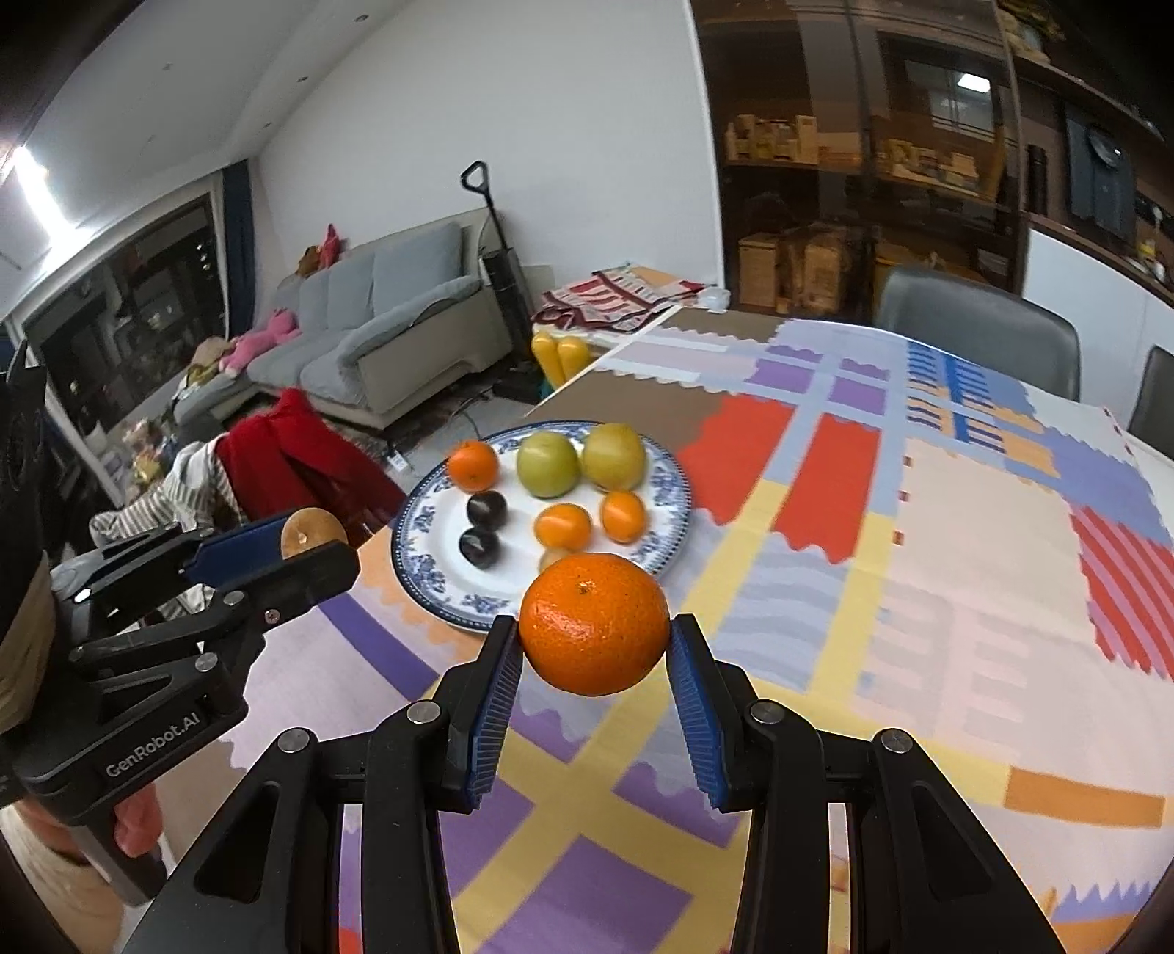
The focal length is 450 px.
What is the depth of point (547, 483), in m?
0.321
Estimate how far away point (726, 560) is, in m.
0.274
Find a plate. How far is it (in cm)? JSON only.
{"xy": [438, 577], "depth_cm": 28.2}
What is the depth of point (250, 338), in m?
2.683
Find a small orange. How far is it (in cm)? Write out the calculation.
Position in the image: (470, 465)
Endpoints: (446, 466), (499, 466)
Span in pixels = 499 - 446 = 53 px
Physical span ≈ 4.2 cm
Distance from the camera = focal length * physical span / span in pixels = 450 * 4.2 / 53 = 35.7 cm
